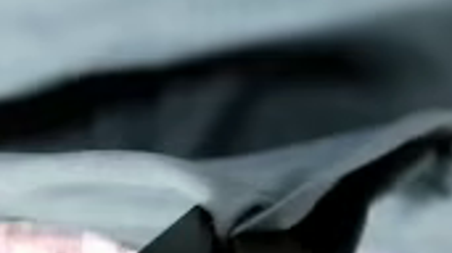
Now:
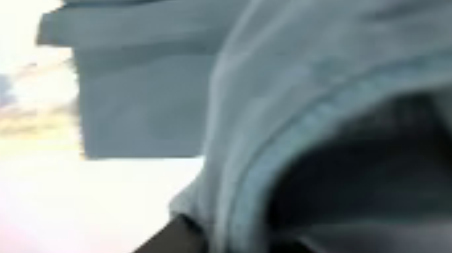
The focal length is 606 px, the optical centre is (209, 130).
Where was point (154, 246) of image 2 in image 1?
on the gripper
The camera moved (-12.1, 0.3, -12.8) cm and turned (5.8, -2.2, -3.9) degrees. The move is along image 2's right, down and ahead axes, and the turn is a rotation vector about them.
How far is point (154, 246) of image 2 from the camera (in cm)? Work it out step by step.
Same point in image 1: it moves with the camera, so can't triangulate
Estimated depth ≈ 12.6 cm
